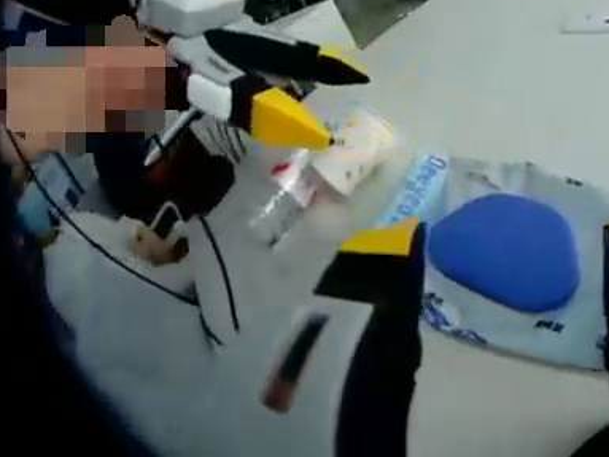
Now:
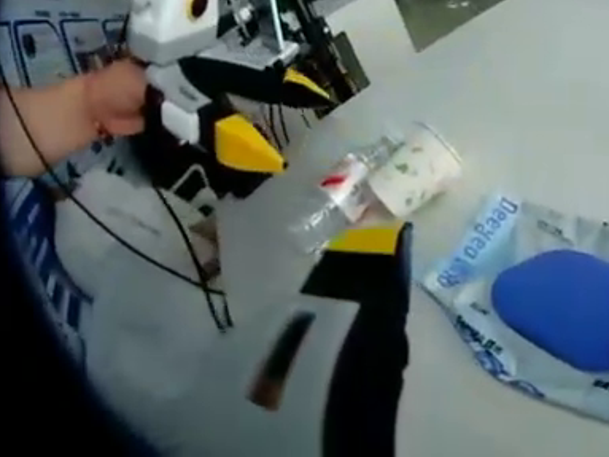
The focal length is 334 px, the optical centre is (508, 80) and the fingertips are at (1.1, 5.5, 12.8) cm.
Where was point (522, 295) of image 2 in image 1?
[458, 245]
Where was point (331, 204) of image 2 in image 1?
[281, 191]
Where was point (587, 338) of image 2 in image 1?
[529, 281]
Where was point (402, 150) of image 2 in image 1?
[339, 128]
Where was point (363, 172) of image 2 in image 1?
[307, 156]
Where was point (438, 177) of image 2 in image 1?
[373, 148]
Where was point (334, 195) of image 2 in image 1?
[283, 181]
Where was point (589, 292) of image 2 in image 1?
[526, 235]
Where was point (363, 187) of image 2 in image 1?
[308, 170]
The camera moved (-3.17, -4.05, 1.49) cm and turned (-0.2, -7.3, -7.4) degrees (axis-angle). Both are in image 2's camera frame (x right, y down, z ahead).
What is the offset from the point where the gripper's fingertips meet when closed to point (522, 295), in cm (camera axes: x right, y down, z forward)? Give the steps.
Match in image 1: (458, 245)
Lens distortion: too large to triangulate
Depth by eye ≈ 19.4 cm
Right of the camera ≈ 0.9 cm
Down from the camera ≈ 14.6 cm
Offset = (right, down, depth) - fingertips = (0.9, 14.6, 19.4) - (1.1, 5.5, 12.8) = (-0.2, 9.1, 6.6) cm
If I closed now, would that point be between the fingertips? no
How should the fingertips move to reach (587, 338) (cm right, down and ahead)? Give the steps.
Match in image 1: (529, 281)
Lens distortion: too large to triangulate
Depth by eye ≈ 15.5 cm
Right of the camera ≈ 4.8 cm
Down from the camera ≈ 15.7 cm
Offset = (right, down, depth) - fingertips = (4.8, 15.7, 15.5) - (1.1, 5.5, 12.8) = (3.7, 10.2, 2.7) cm
If I closed now, would that point be between the fingertips? no
